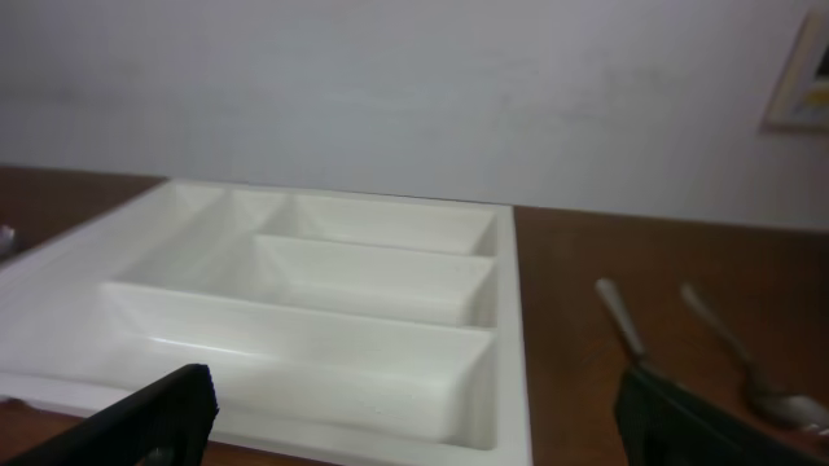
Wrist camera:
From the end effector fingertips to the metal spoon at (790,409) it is 35.7 cm.
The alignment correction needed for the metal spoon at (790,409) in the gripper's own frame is 27.4 cm to the right and 17.2 cm down.
